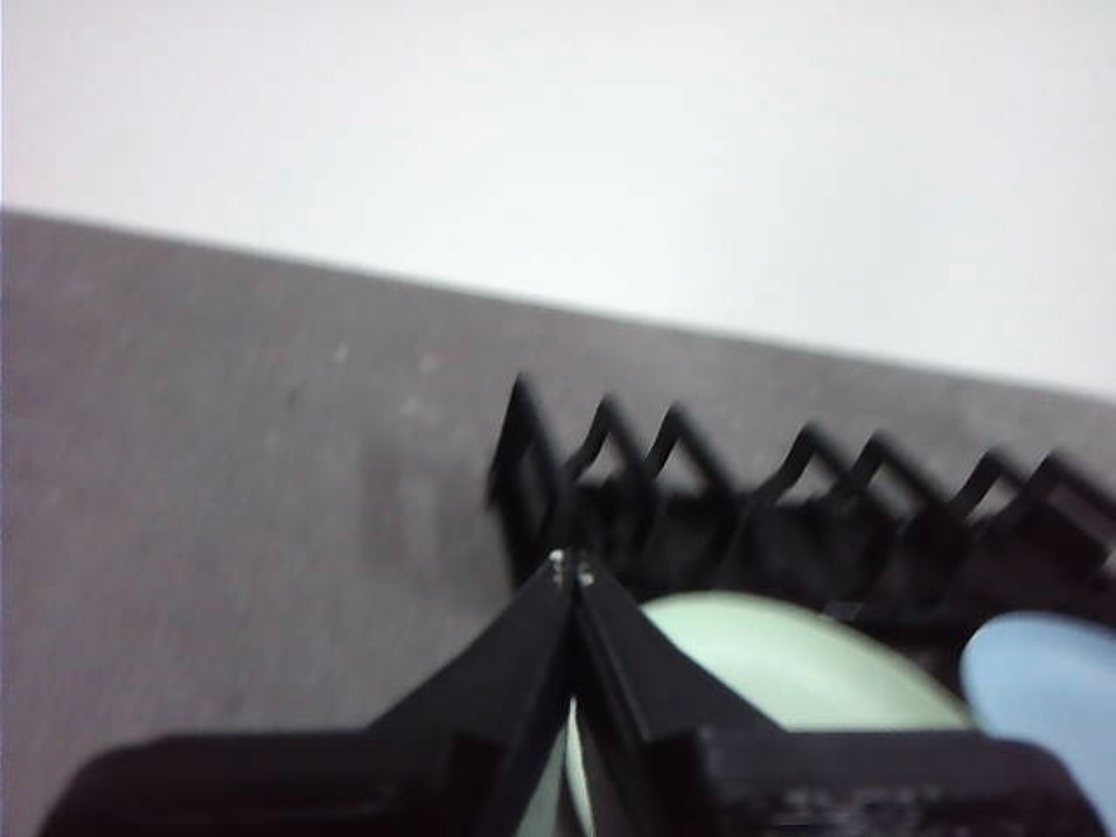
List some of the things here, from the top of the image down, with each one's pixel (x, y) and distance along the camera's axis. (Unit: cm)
- black dish rack: [869, 541]; 43.3 cm
- blue plate: [1048, 680]; 43.2 cm

